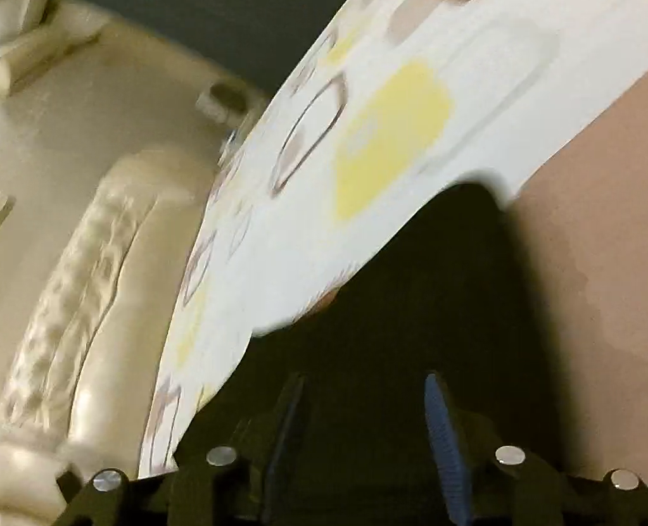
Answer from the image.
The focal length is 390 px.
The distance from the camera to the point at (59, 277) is one hundred thirty-two centimetres.
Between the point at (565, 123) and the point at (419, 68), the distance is twenty-seven centimetres.
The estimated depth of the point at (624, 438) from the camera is ten centimetres.
